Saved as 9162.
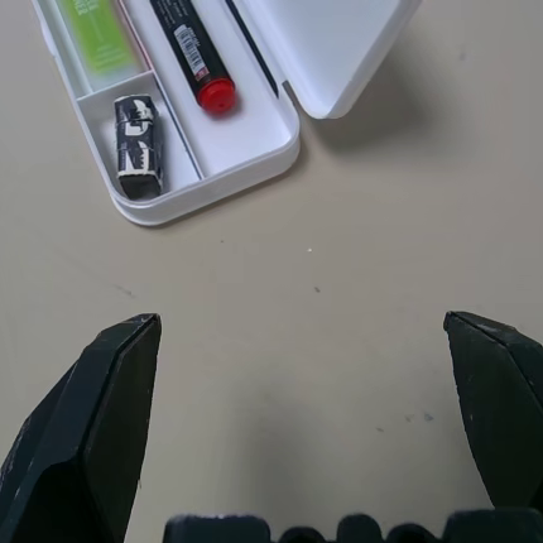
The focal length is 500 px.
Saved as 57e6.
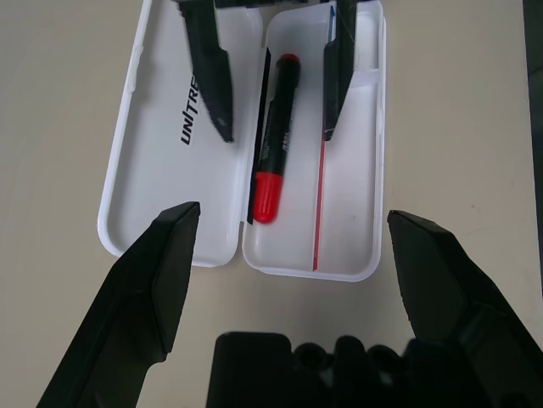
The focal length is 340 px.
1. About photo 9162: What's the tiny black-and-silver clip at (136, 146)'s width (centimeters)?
1.7
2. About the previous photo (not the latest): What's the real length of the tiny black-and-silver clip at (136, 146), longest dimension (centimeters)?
4.6
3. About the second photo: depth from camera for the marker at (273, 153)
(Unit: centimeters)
22.6
